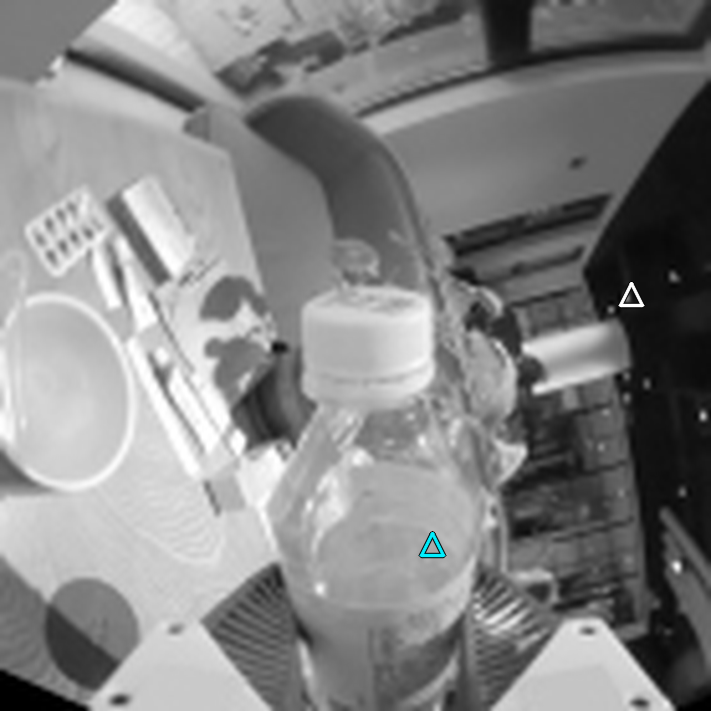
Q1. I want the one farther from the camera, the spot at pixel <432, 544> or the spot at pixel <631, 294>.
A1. spot at pixel <631, 294>

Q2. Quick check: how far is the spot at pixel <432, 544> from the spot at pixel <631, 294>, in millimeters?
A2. 5277

